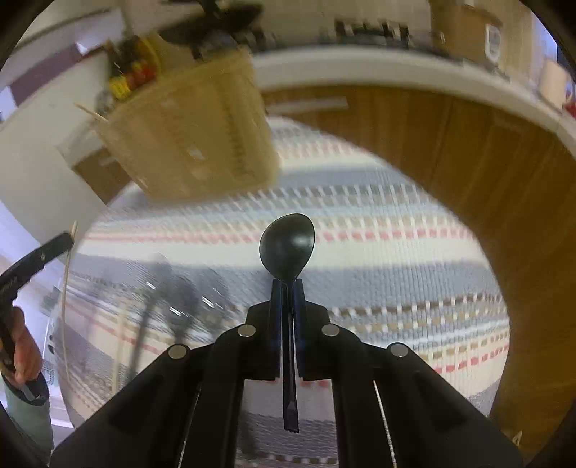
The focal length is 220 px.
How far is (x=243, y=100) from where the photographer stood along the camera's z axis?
159mm

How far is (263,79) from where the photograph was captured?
0.977 feet

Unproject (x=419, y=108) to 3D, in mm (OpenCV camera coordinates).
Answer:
(258, -246, 323)

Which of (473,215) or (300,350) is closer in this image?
(300,350)

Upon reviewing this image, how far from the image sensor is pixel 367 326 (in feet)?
0.49

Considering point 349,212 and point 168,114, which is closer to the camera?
point 168,114

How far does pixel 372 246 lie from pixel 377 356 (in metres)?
0.13

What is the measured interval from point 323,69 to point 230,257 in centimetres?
31.5

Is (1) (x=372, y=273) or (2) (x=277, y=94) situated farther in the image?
(2) (x=277, y=94)

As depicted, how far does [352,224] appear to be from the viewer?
0.664 feet

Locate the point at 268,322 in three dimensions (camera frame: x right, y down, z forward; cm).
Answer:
(-0.8, 3.7, 8.8)

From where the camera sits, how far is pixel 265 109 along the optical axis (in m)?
0.35

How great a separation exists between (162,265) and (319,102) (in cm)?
35.3

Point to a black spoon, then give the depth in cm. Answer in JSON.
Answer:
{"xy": [287, 247], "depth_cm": 13.1}

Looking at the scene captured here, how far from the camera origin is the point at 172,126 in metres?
0.17

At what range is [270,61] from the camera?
0.889ft

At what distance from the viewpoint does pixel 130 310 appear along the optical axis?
19.2cm

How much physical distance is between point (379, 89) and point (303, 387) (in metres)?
0.43

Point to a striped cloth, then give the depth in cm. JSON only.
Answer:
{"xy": [378, 234], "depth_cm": 19.2}
